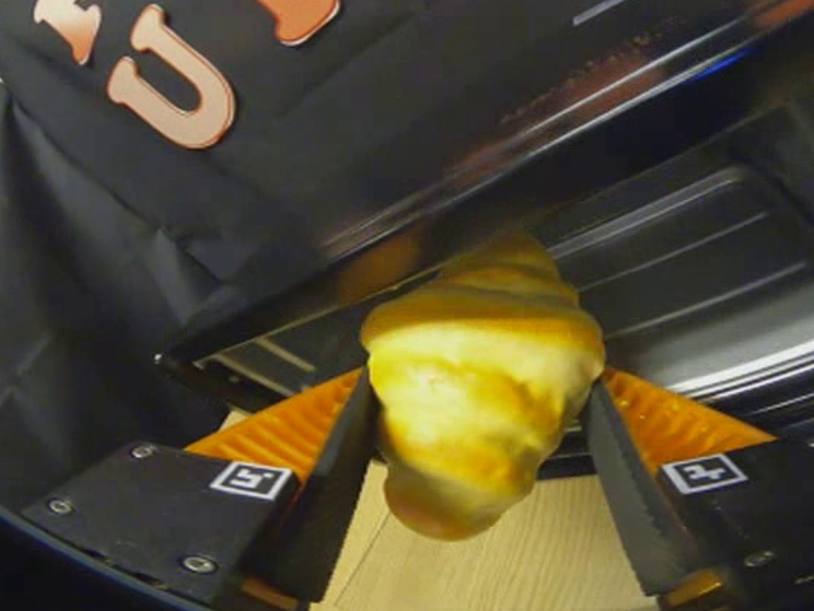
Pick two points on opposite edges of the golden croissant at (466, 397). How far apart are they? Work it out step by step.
Real size ≈ 6.4 cm
Edges: (382, 449), (594, 319)
Size in pixels = √((594 - 382)² + (449 - 319)²) = 249 px
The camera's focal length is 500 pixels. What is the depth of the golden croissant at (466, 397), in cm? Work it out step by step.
Distance from the camera = focal length · real size / size in pixels = 500 · 6.4 / 249 = 12.9 cm
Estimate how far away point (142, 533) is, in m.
0.062
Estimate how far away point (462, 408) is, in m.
0.117
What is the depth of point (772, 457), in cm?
7.5
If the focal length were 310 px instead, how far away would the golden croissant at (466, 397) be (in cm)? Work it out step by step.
Distance from the camera = focal length · real size / size in pixels = 310 · 6.4 / 249 = 8.0 cm
